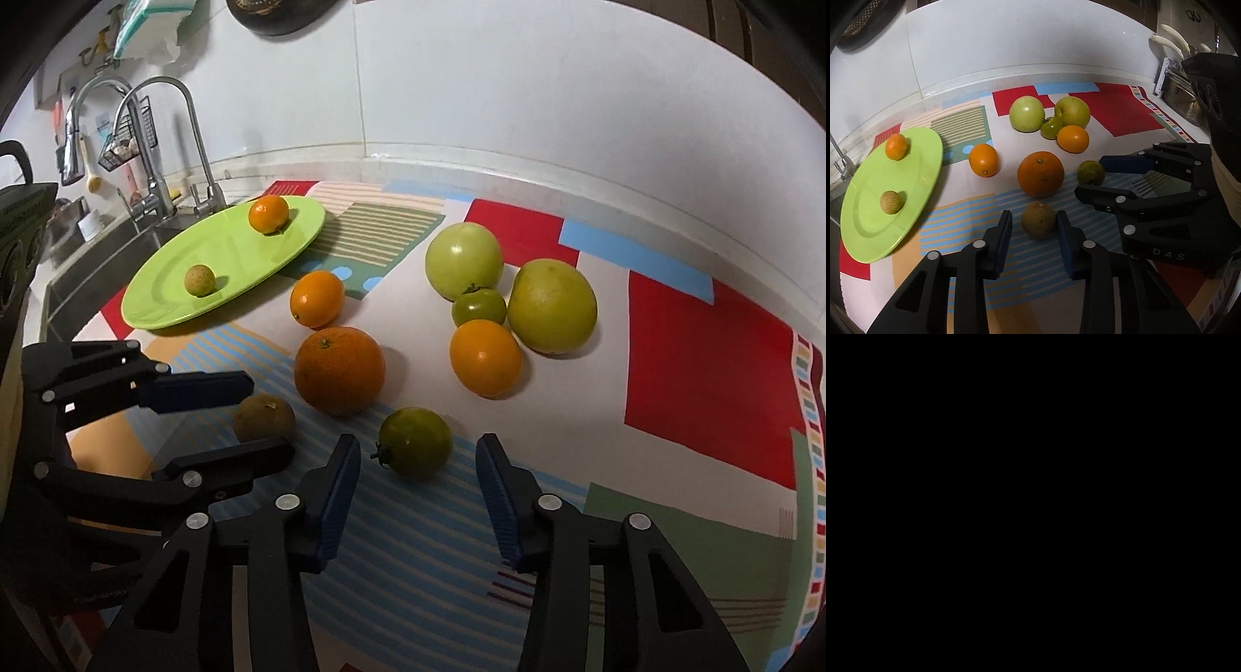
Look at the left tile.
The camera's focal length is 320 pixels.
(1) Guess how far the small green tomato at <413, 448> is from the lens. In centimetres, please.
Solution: 11.1 centimetres
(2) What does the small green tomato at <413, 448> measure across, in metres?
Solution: 0.028 metres
